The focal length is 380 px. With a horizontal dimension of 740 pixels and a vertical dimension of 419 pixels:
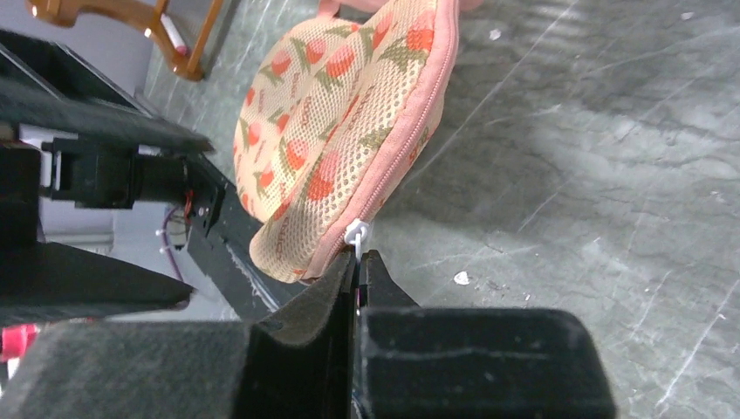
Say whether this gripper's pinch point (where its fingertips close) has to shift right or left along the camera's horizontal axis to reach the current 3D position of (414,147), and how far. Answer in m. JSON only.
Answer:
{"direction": "right", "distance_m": 0.019}

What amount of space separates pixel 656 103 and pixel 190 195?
19.63 inches

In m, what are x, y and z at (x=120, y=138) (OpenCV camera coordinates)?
(-0.073, -0.020, 0.107)

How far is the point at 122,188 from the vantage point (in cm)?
43.2

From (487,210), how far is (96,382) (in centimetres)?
23.2

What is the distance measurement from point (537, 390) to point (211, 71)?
0.56 meters

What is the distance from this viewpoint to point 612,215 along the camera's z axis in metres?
0.20

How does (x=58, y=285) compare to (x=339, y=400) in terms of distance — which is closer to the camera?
(x=339, y=400)

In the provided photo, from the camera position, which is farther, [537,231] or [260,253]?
[537,231]

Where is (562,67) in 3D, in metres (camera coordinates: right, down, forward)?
(0.106, -0.080, 0.216)

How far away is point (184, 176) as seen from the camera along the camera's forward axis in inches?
19.62

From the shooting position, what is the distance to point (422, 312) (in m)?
0.04

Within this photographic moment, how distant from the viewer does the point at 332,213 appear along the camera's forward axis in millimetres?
138

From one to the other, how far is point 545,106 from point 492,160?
0.142ft

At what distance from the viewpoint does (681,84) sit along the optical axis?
0.18 meters

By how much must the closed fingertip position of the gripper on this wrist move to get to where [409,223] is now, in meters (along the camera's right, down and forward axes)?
(0.030, -0.007, 0.132)

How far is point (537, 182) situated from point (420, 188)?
0.08m

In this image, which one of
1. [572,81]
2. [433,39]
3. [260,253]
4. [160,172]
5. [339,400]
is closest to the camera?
[339,400]

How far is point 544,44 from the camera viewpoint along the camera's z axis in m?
0.22

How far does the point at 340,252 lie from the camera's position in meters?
0.13

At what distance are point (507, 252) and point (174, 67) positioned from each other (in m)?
0.47

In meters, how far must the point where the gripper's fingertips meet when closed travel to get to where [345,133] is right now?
0.05

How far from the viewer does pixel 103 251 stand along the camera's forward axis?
754 mm

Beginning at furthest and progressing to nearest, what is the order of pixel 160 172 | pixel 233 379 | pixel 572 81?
1. pixel 160 172
2. pixel 572 81
3. pixel 233 379

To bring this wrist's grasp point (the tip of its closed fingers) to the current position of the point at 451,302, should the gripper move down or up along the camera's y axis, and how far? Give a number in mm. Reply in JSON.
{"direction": "down", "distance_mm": 45}

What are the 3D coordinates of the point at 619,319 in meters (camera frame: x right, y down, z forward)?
(0.125, 0.057, 0.193)
